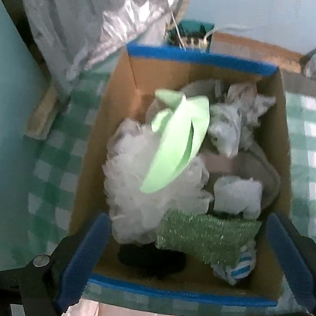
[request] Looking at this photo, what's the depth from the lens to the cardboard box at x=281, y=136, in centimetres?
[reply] ~25.4 centimetres
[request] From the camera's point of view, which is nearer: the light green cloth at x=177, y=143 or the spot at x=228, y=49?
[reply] The light green cloth at x=177, y=143
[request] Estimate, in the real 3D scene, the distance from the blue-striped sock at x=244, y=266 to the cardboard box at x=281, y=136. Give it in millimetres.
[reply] ~166 millimetres
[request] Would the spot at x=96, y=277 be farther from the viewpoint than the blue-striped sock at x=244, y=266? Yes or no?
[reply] No
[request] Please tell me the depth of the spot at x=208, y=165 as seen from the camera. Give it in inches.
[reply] ~10.6 inches
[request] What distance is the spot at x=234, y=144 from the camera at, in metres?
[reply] ~0.241 metres
